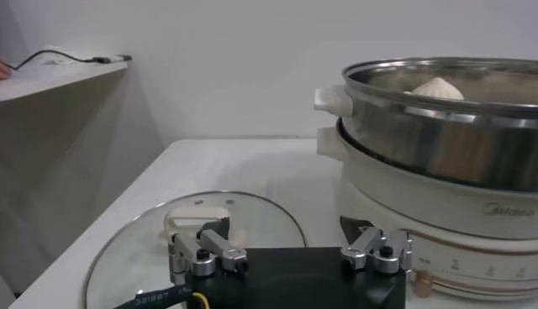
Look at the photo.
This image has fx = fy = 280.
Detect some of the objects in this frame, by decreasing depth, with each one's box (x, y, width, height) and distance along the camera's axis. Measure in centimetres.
- glass pot lid: [83, 191, 224, 118], 37.4 cm
- white electric cooker: [318, 121, 220, 180], 26.3 cm

